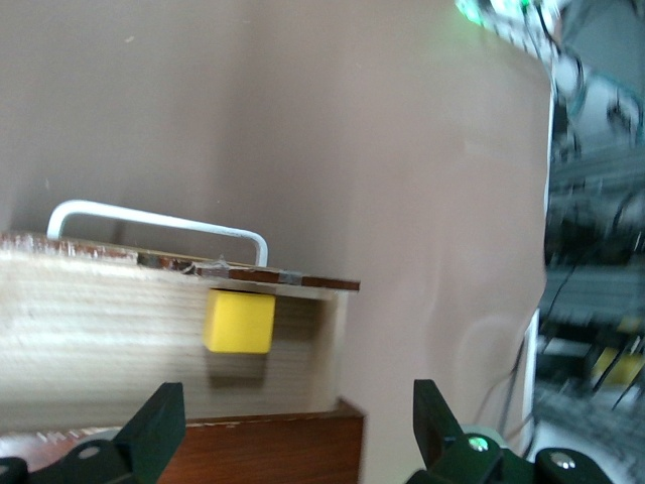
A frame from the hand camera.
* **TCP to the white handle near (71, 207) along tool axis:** 255mm
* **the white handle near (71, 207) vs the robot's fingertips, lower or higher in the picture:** higher
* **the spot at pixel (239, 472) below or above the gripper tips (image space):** below
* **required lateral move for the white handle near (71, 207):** left
